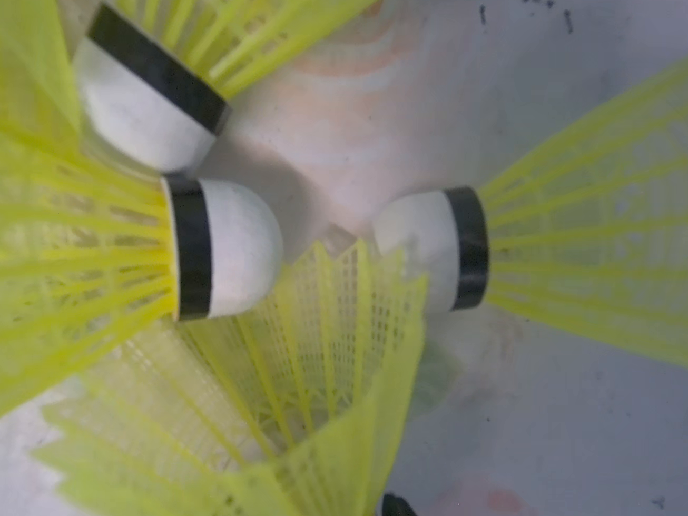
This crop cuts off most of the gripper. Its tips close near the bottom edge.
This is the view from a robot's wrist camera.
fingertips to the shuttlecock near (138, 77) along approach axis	1.2 centimetres
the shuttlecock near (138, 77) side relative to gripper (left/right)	left
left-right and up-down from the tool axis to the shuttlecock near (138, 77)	left 3.0 centimetres, up 9.4 centimetres
